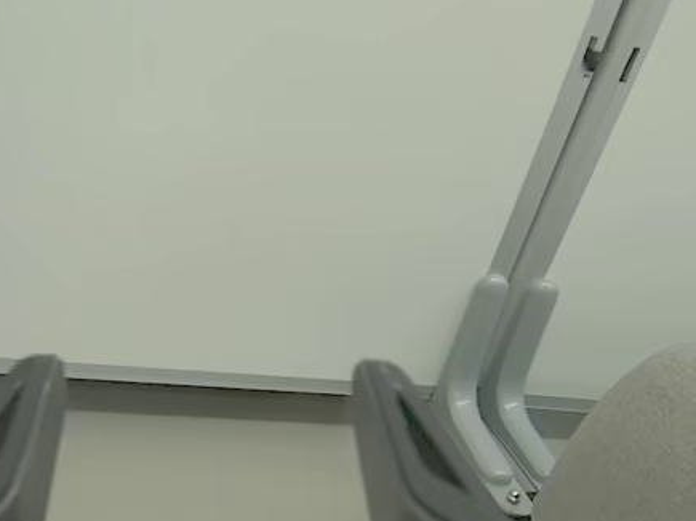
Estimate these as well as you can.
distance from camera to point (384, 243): 34.3 inches
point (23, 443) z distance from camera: 3.4 inches
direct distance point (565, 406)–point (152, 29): 27.9 inches
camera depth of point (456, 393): 38.0 inches
